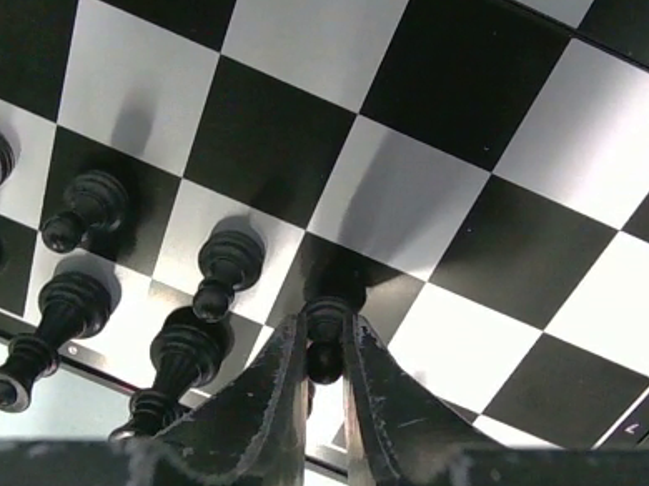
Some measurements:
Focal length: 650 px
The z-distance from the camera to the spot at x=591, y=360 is 15.8 cm.
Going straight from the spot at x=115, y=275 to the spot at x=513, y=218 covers 10.0 cm.
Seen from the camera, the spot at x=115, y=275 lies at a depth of 16.8 cm.
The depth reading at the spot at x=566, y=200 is 13.9 cm.
